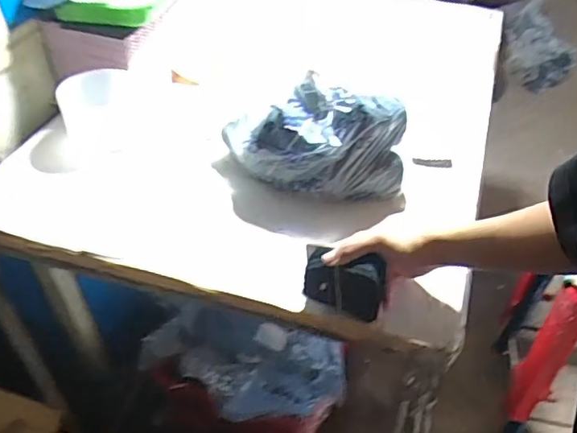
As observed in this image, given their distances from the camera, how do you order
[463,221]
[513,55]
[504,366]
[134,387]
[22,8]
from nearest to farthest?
[22,8] < [134,387] < [504,366] < [463,221] < [513,55]

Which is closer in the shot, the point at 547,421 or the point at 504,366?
the point at 547,421

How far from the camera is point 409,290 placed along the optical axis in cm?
70.6

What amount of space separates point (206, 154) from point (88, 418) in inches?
28.62

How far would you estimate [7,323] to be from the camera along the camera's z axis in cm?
101.7

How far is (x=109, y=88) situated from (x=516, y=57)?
2236mm

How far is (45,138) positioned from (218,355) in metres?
0.650

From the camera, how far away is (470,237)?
586 mm

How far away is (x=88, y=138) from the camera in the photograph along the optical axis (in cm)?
101.5

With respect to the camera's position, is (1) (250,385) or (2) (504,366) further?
(2) (504,366)

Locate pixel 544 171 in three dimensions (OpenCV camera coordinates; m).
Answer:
(1.226, -0.218, 2.645)

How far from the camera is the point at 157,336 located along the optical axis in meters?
1.446

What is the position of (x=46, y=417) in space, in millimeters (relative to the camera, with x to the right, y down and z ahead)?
(-502, 417, 1167)

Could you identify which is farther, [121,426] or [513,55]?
[513,55]

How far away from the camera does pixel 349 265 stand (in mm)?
635

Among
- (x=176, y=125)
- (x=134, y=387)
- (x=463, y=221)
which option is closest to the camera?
(x=176, y=125)

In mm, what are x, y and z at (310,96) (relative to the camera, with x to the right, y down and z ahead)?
(31, -172, 798)

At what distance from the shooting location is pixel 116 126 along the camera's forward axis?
3.513ft

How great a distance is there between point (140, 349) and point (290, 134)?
883mm

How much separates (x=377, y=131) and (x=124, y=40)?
0.494 metres

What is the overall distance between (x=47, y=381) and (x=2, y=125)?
0.509 meters

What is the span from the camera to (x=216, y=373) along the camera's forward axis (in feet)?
4.236
